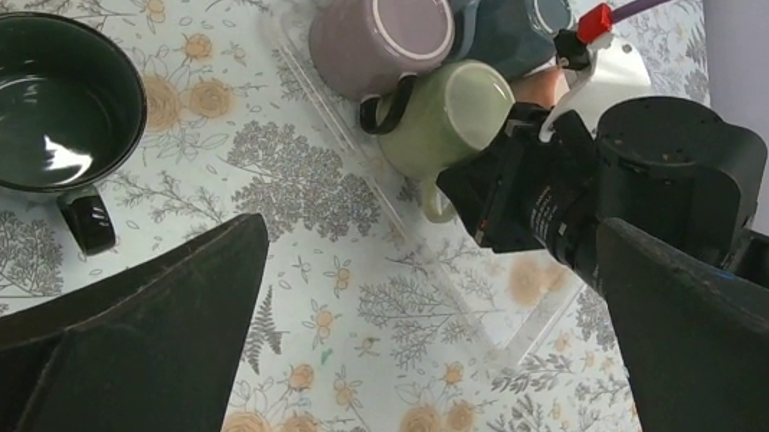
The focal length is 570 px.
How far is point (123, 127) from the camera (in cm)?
33.8
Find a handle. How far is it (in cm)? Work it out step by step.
Pixel: (82, 209)
Endpoints: (74, 192), (104, 251)
Size in the image = √((104 − 74)² + (251 − 192)²) = 66 px
Physical size ≈ 3.4 cm
Distance from the camera = focal length × physical size / size in the image = 570 × 3.4 / 66 = 29.4 cm
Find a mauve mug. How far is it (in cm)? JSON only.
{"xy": [383, 32], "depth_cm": 39.7}
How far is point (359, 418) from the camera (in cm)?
43.2
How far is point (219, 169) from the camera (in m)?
0.402
